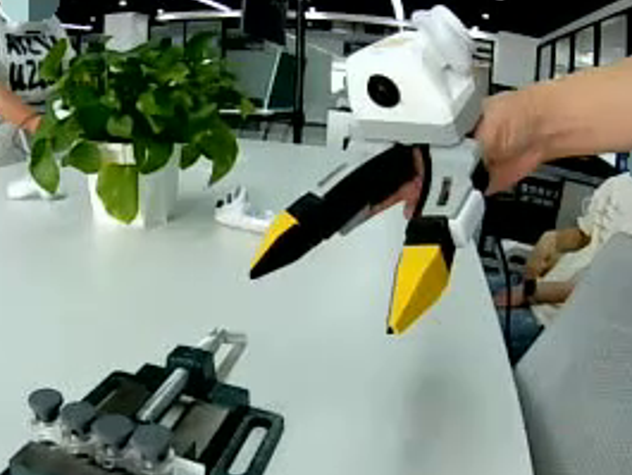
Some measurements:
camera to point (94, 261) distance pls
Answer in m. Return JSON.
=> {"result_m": 0.57}
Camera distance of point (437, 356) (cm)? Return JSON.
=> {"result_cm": 45}
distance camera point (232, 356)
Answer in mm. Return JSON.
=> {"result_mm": 399}
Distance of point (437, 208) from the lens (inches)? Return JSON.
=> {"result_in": 11}
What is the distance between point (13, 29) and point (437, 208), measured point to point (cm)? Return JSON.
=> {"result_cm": 155}
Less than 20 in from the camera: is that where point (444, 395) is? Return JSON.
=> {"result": true}
